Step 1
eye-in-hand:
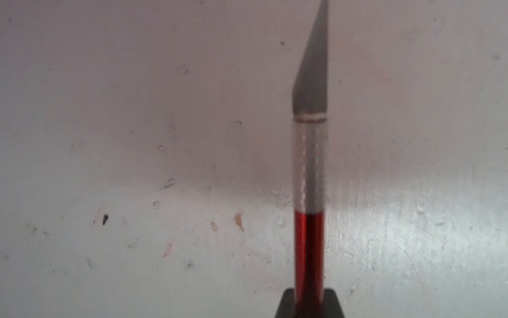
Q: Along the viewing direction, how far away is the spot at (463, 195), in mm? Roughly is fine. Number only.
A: 101
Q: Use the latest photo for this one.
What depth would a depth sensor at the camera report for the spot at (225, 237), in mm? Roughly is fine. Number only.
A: 139
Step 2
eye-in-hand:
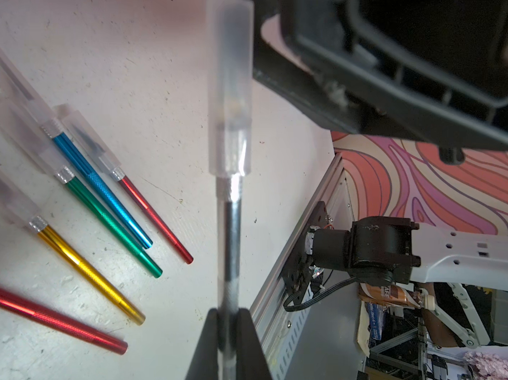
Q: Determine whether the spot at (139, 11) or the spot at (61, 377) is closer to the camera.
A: spot at (61, 377)
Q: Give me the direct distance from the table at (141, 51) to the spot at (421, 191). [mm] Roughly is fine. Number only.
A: 648
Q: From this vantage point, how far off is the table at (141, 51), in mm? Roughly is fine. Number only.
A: 179
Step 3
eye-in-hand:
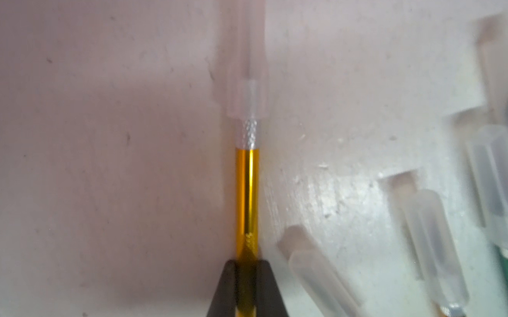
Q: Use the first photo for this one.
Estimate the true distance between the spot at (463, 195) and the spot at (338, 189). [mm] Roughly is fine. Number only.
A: 48
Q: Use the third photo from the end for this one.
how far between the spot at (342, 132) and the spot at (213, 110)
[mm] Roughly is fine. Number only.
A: 52
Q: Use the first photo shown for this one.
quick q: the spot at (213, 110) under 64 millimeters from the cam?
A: Nope.
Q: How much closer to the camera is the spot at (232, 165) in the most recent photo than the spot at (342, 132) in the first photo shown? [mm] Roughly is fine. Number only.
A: 21
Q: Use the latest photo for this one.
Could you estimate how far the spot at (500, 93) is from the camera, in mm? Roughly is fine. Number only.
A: 84
